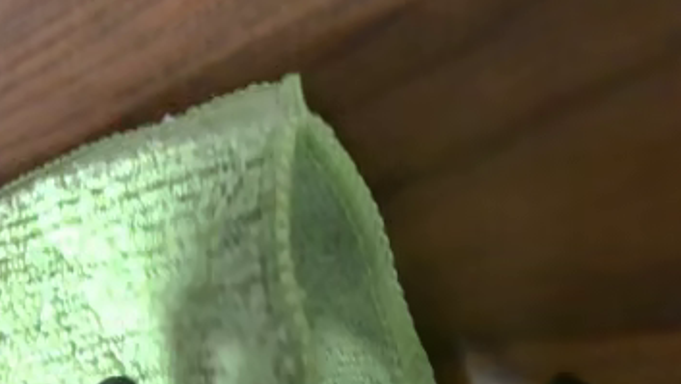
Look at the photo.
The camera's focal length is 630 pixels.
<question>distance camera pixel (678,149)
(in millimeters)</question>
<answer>About 93 millimeters from the camera.</answer>
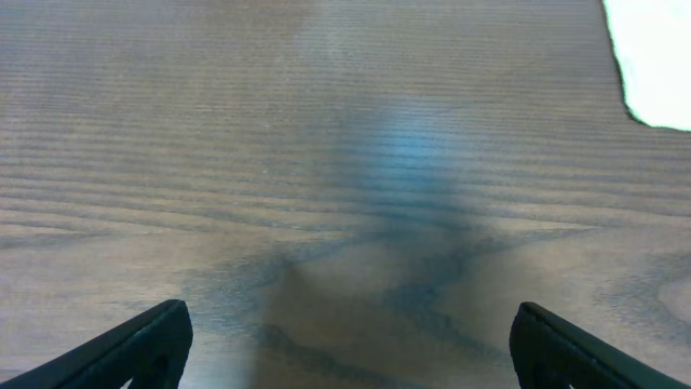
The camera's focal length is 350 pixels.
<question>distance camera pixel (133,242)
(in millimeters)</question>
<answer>About 176 millimeters from the camera.</answer>
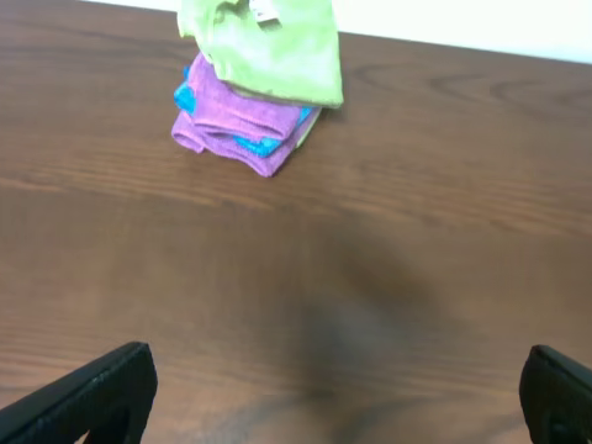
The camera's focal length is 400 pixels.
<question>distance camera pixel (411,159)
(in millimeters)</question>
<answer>About 478 millimeters from the camera.</answer>
